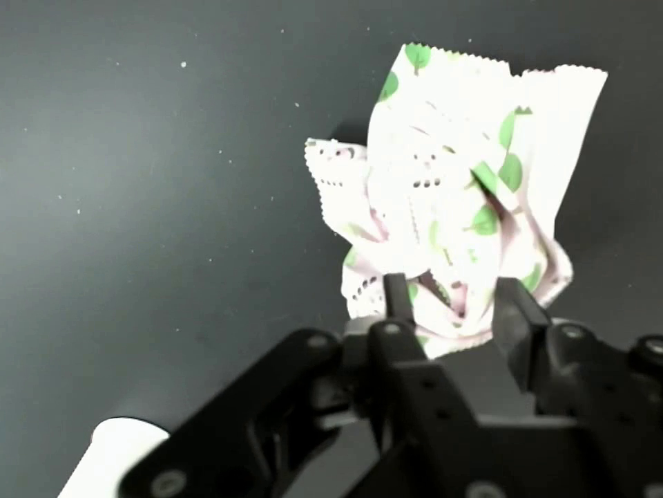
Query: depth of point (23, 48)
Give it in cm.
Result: 27.6
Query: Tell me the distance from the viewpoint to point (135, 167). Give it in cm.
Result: 29.5
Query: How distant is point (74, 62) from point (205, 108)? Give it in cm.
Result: 7.3
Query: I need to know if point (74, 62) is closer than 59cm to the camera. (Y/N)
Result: Y
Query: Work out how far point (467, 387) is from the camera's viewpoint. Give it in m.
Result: 0.315
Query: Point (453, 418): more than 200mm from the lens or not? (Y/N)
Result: N
